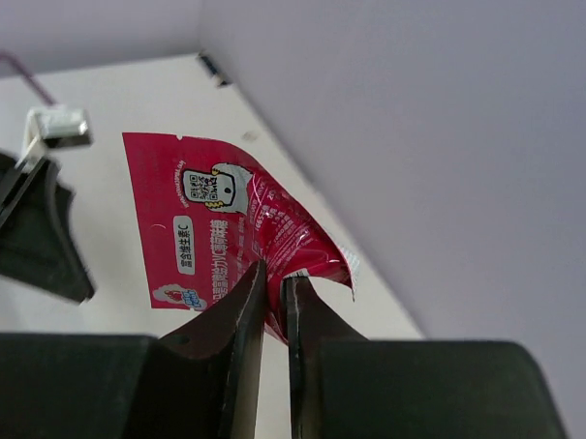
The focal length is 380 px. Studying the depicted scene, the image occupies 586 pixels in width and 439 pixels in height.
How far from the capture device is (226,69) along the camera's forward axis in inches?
34.00

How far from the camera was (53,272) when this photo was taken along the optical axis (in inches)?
12.44

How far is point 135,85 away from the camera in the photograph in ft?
2.690

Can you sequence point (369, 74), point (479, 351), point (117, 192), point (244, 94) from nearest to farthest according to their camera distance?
1. point (479, 351)
2. point (369, 74)
3. point (117, 192)
4. point (244, 94)

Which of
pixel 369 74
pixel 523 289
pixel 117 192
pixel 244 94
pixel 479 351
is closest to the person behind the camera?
pixel 479 351

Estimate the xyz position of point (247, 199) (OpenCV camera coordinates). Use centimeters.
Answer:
(-1.7, -0.7, 14.2)

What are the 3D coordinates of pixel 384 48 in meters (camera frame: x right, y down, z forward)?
(0.133, -0.249, 0.556)

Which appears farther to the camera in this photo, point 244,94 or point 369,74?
point 244,94

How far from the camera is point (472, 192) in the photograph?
529 millimetres

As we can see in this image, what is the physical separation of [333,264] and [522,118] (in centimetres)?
44.0

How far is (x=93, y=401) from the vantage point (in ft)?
0.101

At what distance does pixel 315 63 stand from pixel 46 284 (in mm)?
537

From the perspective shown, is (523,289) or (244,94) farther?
(244,94)

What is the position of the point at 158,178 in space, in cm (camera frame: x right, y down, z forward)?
(-5.0, -1.5, 14.2)

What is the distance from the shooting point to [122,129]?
74.1 centimetres

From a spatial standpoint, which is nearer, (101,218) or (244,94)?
(101,218)

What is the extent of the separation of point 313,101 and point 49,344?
0.704 meters

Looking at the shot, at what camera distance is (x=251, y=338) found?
0.103 m

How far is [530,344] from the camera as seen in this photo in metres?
0.536

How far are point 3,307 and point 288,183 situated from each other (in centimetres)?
51.8

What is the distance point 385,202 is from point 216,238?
0.534 metres

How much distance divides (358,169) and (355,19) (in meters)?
0.236

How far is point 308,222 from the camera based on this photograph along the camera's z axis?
13.2 centimetres
